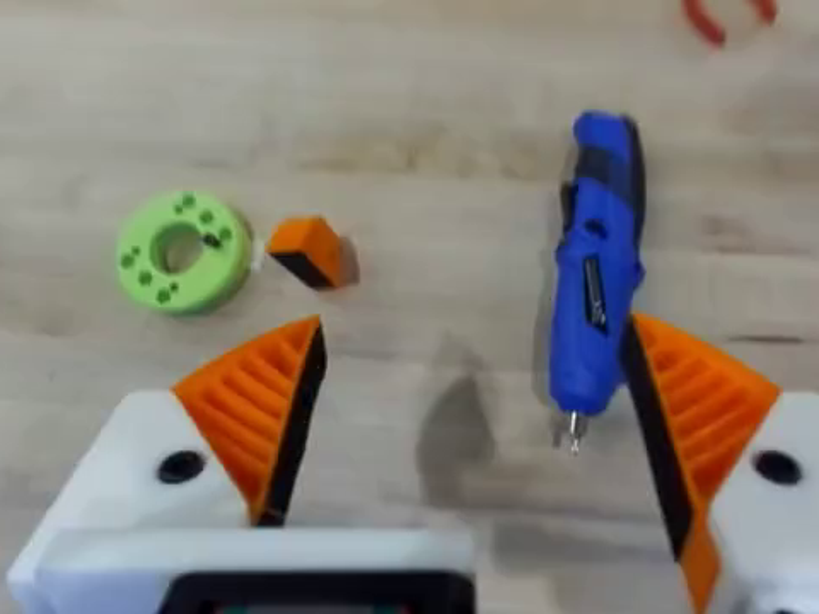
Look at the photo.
Grasp planning: width of the blue screwdriver at (598, 256)?
Answer:
around 0.049 m
Grasp planning: width of the green disc at (185, 239)?
Answer:
around 0.091 m
Which is at a greater distance from the camera, the blue screwdriver at (598, 256) or the green disc at (185, 239)?
Answer:
the green disc
Along its longest axis, how long is the blue screwdriver at (598, 256)?
Answer:
around 0.198 m
